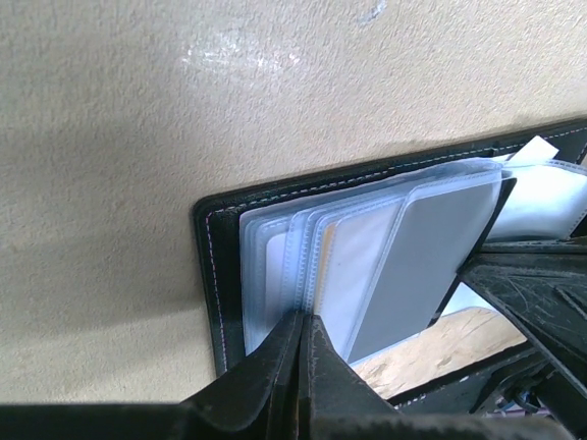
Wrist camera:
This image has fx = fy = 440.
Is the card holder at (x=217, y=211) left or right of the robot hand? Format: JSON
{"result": "left"}

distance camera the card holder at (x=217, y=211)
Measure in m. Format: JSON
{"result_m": 0.11}

